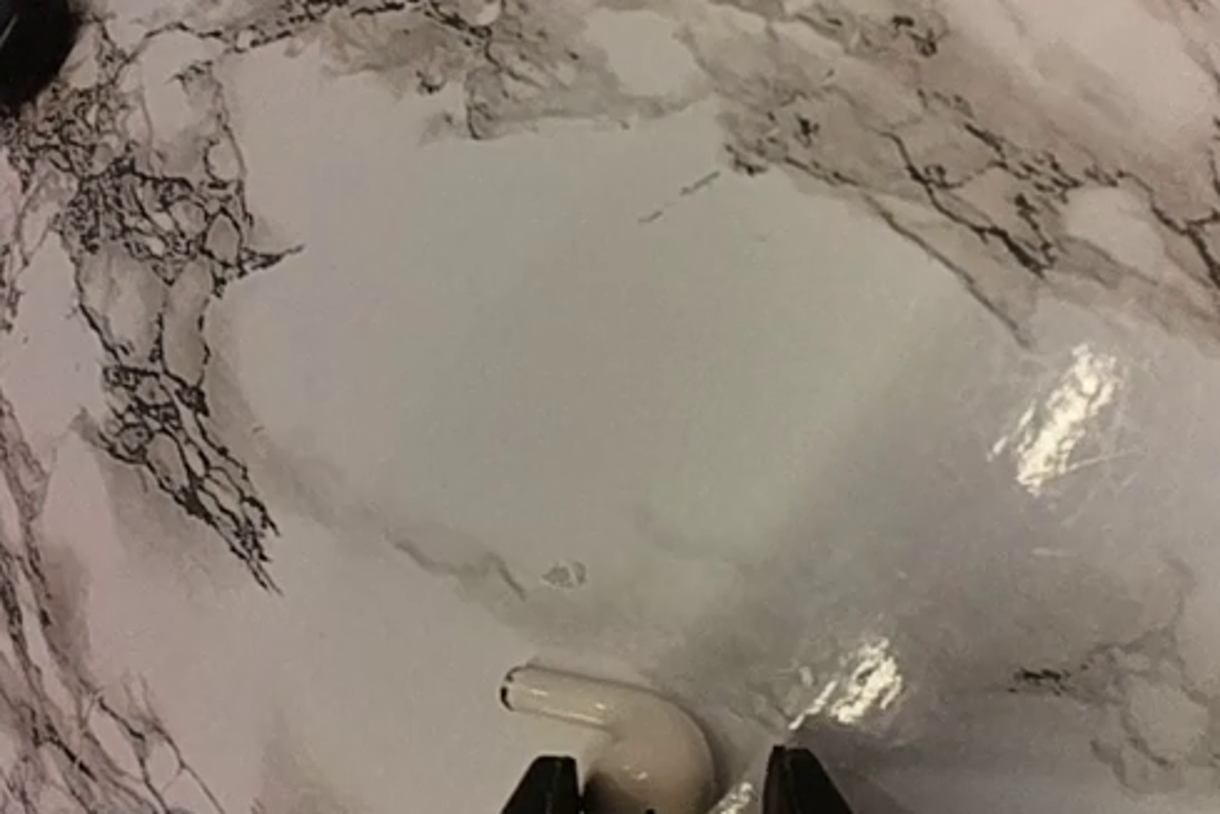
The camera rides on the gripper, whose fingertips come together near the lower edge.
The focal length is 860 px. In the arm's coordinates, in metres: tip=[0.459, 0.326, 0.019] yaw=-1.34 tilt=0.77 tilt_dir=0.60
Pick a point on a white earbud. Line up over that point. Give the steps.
White earbud: at (652, 780)
Going straight down, the gripper lands at: (676, 792)
Offset right in the image ≈ -0.003 m
Offset up in the image ≈ 0.001 m
Image right, in the arm's axes = (cos(yaw), sin(yaw)) = (cos(-1.34), sin(-1.34)) = (0.229, -0.973)
Image up, in the arm's axes = (-sin(yaw), cos(yaw)) = (0.973, 0.229)
Move = offset right × image right + offset up × image up = -0.003 × (0.229, -0.973) + 0.001 × (0.973, 0.229) = (0.000, 0.003) m
Goal = tip + move = (0.459, 0.326) + (0.000, 0.003) = (0.459, 0.329) m
Distance to move = √(0.000² + 0.003²) = 0.003 m
Lined up before the move (within 0.02 m)? 0.003 < 0.02, so yes
